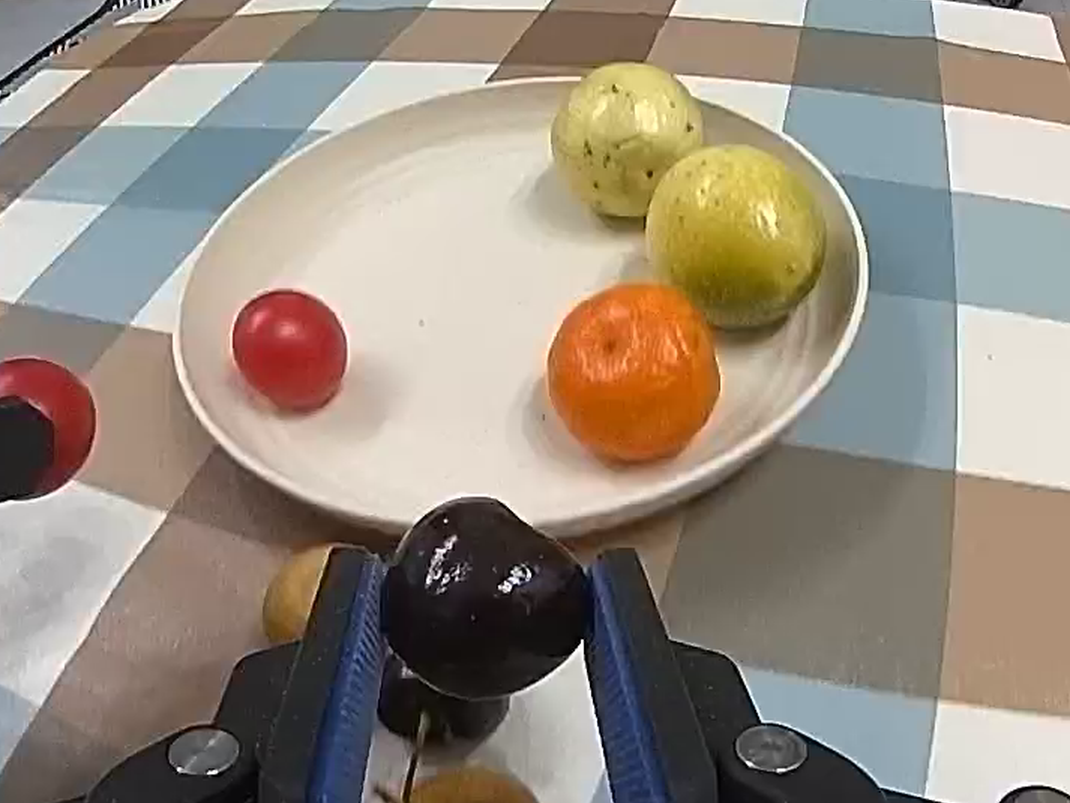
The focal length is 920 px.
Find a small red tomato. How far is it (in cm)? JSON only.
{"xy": [291, 348], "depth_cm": 26.1}
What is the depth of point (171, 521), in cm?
26.0
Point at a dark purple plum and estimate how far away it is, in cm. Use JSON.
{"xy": [479, 616], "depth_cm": 11.9}
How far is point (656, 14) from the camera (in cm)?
46.7
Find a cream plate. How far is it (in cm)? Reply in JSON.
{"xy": [408, 248], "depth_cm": 33.1}
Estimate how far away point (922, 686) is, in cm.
18.8
